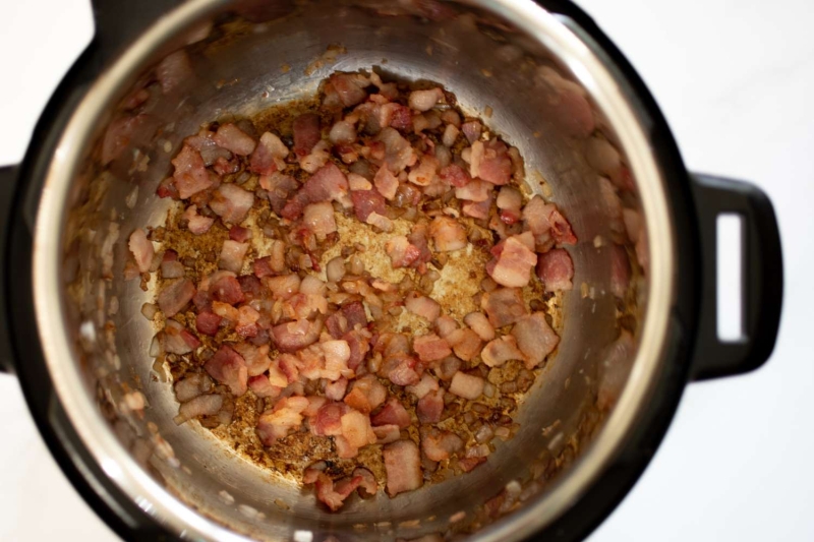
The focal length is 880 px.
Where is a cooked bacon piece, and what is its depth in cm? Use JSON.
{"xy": [317, 190], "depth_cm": 40.5}
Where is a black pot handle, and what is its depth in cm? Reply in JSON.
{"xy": [752, 277], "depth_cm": 33.8}
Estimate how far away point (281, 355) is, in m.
0.406
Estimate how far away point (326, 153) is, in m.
0.409
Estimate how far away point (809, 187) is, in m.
0.414
